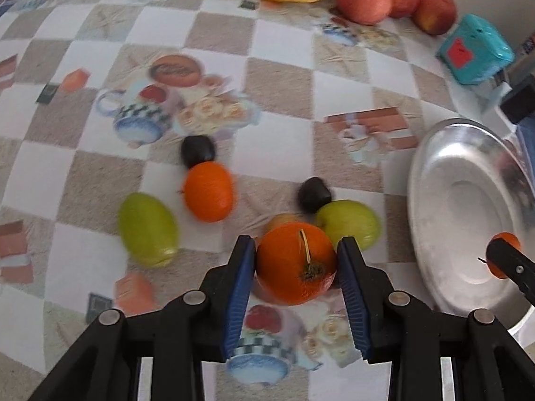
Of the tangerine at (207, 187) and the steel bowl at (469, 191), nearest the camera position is the tangerine.
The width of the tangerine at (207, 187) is 3.3 cm.
